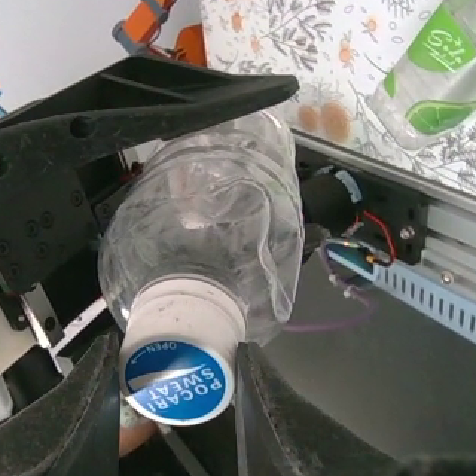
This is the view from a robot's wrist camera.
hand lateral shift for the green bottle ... 16.5 cm to the right
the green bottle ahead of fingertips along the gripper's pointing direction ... 24.2 cm
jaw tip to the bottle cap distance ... 1.6 cm
